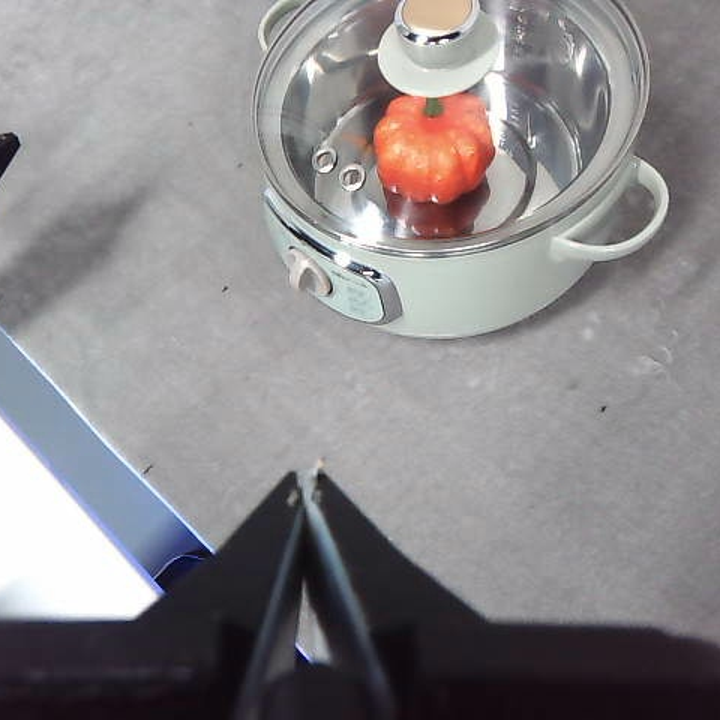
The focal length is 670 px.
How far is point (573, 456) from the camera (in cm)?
45.4
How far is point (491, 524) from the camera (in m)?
0.449
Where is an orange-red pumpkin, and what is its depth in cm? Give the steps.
Pixel: (432, 149)
Edges: (374, 151), (494, 148)
Span in the image = √((494 - 374)² + (151 - 148)²) = 120 px
Real span ≈ 7.9 cm
Distance from the camera = focal length · real span / span in the image = 670 · 7.9 / 120 = 44.1 cm
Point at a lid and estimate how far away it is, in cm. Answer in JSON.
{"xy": [551, 92], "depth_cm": 47.2}
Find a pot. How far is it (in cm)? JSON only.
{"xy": [461, 284], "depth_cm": 40.1}
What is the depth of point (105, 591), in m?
0.475
